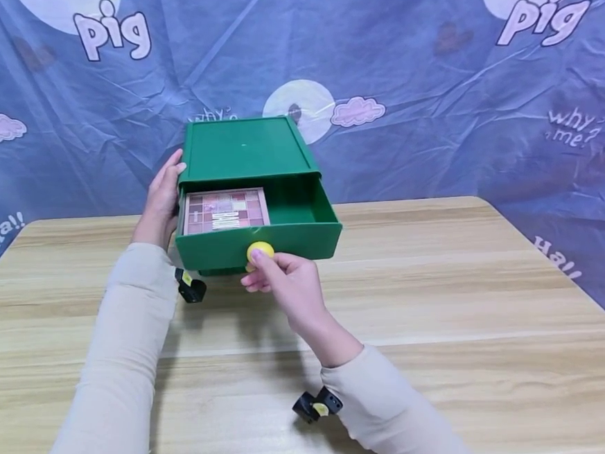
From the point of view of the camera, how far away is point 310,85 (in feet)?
1.783

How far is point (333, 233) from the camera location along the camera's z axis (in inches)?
14.76

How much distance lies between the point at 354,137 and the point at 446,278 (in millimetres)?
320

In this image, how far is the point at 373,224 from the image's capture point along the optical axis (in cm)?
68.7

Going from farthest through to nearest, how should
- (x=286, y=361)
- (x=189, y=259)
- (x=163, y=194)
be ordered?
(x=286, y=361) > (x=163, y=194) > (x=189, y=259)

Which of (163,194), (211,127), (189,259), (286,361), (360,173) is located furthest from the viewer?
(360,173)

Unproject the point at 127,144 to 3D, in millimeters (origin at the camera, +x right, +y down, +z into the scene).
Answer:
(-313, -166, 537)

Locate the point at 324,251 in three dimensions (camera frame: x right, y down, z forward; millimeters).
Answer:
(25, 32, 392)

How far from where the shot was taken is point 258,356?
0.444 meters

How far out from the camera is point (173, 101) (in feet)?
1.672

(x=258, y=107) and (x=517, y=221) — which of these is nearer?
(x=258, y=107)

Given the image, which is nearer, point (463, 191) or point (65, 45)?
point (65, 45)

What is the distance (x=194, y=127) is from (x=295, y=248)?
0.993 feet

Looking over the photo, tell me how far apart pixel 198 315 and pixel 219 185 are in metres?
0.228

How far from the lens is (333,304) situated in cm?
52.6

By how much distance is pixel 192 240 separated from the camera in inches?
13.21

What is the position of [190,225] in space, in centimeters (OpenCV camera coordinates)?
(-13.7, -0.2, 38.1)

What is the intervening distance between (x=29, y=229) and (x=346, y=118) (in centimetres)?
68.0

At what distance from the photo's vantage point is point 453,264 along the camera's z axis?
24.04 inches

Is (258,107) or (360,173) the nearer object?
(258,107)

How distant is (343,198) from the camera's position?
28.56 inches

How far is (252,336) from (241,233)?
0.205 metres

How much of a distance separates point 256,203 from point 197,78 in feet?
0.844
